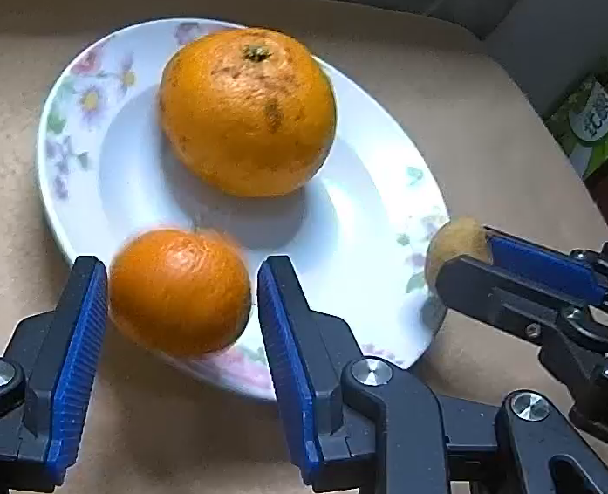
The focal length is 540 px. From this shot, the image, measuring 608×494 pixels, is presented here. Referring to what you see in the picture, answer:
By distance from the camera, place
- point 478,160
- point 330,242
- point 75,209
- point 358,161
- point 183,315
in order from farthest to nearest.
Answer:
point 478,160, point 358,161, point 330,242, point 75,209, point 183,315

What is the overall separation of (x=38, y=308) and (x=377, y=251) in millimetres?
142

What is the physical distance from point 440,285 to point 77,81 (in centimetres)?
15.2

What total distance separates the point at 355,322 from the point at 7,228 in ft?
0.442

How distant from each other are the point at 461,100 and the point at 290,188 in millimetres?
219

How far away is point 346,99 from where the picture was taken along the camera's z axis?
0.873 feet

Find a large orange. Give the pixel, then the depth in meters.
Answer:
[245, 112], 0.183 meters

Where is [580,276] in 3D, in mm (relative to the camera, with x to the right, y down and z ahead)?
(106, 16, 187)

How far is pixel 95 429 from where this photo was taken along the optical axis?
0.154m

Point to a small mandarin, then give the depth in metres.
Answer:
[181,294], 0.112 metres

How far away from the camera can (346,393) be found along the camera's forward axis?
86mm

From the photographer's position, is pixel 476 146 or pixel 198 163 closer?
pixel 198 163

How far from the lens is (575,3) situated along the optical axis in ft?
1.664

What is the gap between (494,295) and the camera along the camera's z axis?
17.0 centimetres

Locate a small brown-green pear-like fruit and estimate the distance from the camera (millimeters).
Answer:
(453, 246), 186 millimeters

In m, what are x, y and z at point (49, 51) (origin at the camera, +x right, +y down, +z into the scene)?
(-0.113, -0.086, 0.209)

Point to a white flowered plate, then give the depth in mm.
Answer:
[64, 164], 166 mm

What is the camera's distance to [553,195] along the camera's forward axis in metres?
0.385

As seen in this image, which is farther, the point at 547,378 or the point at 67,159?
the point at 547,378

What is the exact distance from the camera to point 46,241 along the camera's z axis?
0.575ft

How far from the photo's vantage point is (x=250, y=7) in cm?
28.9
